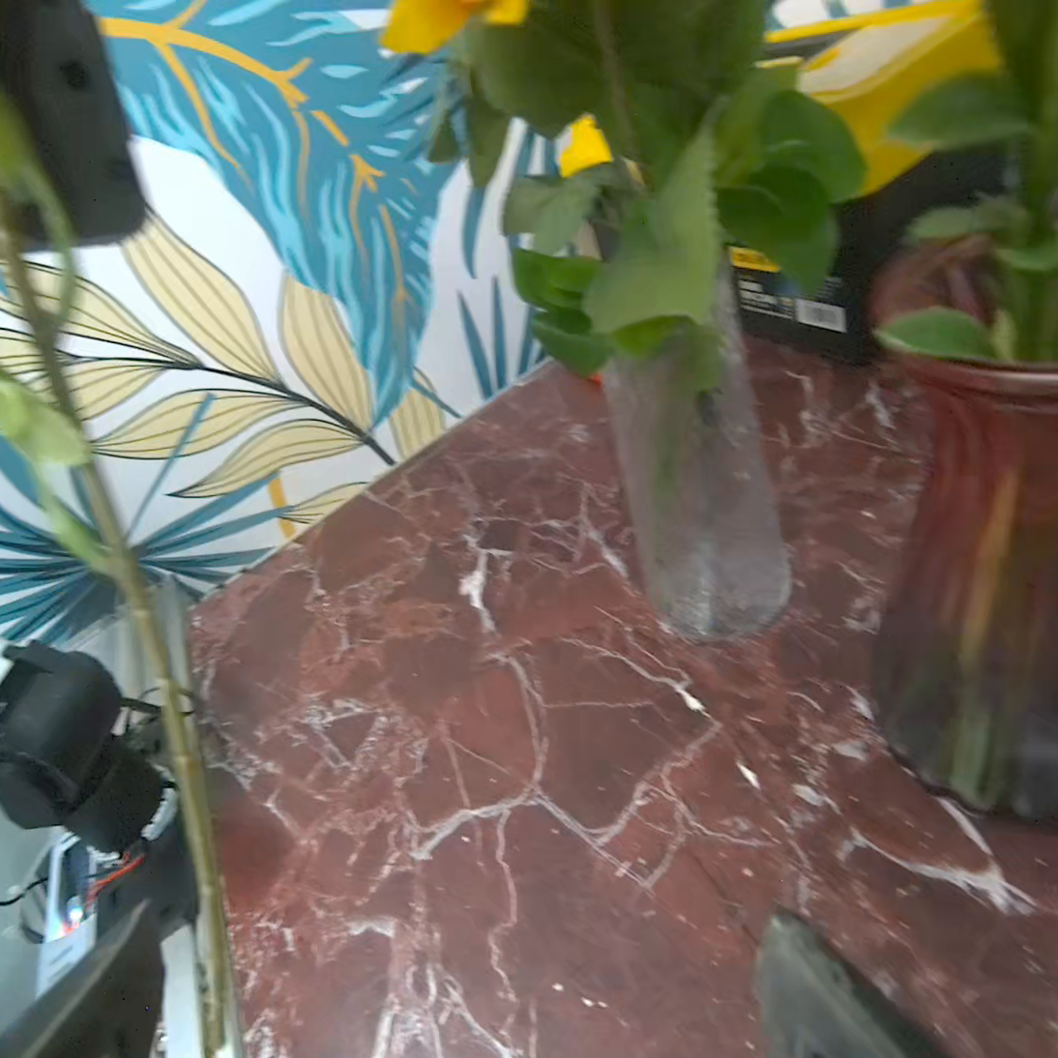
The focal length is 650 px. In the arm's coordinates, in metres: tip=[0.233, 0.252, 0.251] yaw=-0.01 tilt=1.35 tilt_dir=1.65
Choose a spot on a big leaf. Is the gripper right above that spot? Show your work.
Big leaf: at (660, 272)
Going straight down, the gripper lands: below the image
Gap right in the image ≈ 0.068 m
Gap up in the image ≈ 0.163 m
Image right, in the arm's axes = (cos(yaw), sin(yaw)) = (cos(-0.01), sin(-0.01)) = (1.000, -0.010)
Image up, in the arm's axes = (-sin(yaw), cos(yaw)) = (0.010, 1.000)
Move = gap right · image right + gap up · image up = 0.068 · (1.000, -0.010) + 0.163 · (0.010, 1.000) = (0.070, 0.162) m
New position = tip + move = (0.233, 0.252) + (0.070, 0.162) = (0.303, 0.414) m
Distance to move = √(0.070² + 0.162²) = 0.176 m
Lined up (within 0.02 m)? 0.176 ≥ 0.02, so no
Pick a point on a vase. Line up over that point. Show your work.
Vase: at (686, 417)
Going straight down, the gripper lands: below the image
Gap right in the image ≈ 0.084 m
Gap up in the image ≈ 0.251 m
Image right, in the arm's axes = (cos(yaw), sin(yaw)) = (cos(-0.01), sin(-0.01)) = (1.000, -0.010)
Image up, in the arm's axes = (-sin(yaw), cos(yaw)) = (0.010, 1.000)
Move = gap right · image right + gap up · image up = 0.084 · (1.000, -0.010) + 0.251 · (0.010, 1.000) = (0.087, 0.250) m
New position = tip + move = (0.233, 0.252) + (0.087, 0.250) = (0.320, 0.502) m
Distance to move = √(0.087² + 0.250²) = 0.265 m
Lined up already (within 0.02 m)? 0.265 ≥ 0.02, so no
